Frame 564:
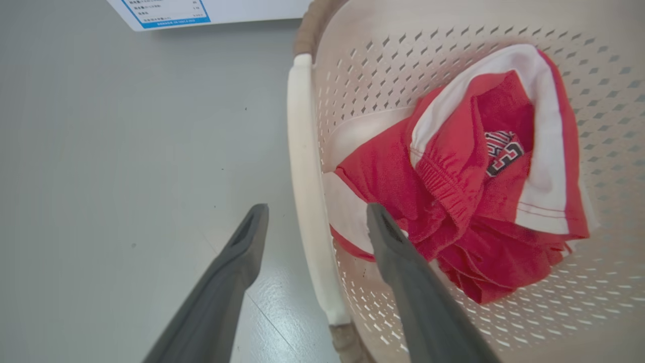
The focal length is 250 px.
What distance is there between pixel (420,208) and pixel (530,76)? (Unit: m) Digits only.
0.134
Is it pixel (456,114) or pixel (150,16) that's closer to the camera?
pixel (456,114)
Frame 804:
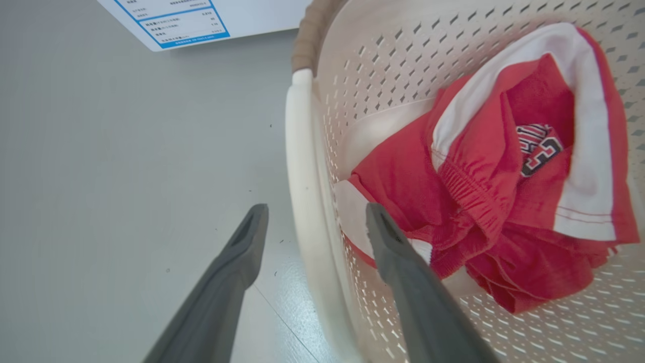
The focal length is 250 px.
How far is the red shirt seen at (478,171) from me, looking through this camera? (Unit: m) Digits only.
0.136
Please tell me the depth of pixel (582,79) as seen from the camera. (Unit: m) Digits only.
0.149
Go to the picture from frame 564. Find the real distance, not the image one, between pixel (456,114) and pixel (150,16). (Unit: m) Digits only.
0.280
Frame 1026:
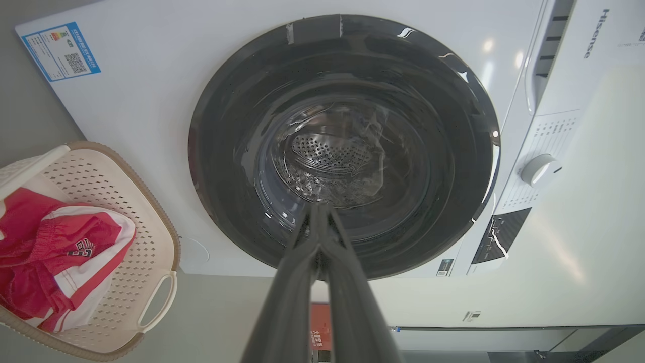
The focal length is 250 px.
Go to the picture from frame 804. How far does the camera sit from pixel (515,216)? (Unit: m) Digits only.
0.152
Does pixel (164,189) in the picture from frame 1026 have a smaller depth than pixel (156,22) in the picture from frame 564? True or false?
False
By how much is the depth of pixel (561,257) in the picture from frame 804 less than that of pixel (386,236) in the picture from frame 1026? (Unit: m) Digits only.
0.370
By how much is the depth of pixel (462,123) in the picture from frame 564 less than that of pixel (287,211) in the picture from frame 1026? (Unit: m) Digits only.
0.359
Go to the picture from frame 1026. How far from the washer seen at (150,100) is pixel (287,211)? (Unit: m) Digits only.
0.306
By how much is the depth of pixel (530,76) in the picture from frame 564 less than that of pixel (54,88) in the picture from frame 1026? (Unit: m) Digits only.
0.214
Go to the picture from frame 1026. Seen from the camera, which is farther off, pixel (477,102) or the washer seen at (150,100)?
washer seen at (150,100)
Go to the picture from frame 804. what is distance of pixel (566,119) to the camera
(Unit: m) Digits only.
0.158
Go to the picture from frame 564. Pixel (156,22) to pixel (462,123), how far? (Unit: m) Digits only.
0.282
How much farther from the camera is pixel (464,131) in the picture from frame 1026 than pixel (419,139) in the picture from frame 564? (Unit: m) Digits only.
0.191
